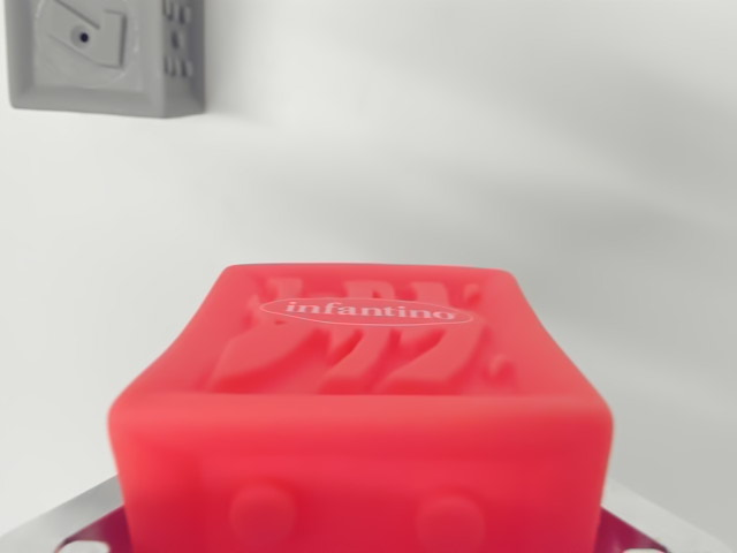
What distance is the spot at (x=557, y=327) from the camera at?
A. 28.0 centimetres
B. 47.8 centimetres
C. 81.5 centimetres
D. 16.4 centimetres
A
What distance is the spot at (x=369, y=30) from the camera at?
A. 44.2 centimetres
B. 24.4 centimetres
B
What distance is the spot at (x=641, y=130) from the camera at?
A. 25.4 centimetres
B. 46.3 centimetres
A
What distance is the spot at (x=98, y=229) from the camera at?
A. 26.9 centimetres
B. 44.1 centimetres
A
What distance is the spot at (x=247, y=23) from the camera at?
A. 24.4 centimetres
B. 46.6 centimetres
A
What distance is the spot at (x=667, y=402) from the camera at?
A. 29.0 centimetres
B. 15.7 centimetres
A
